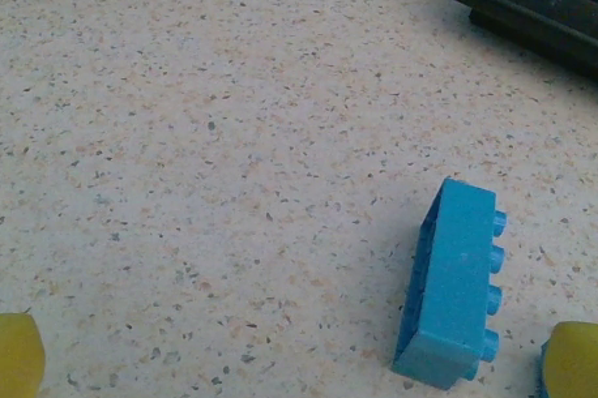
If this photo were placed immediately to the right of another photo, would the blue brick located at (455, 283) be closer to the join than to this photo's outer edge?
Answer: No
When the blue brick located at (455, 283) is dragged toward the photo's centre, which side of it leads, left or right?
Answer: Left
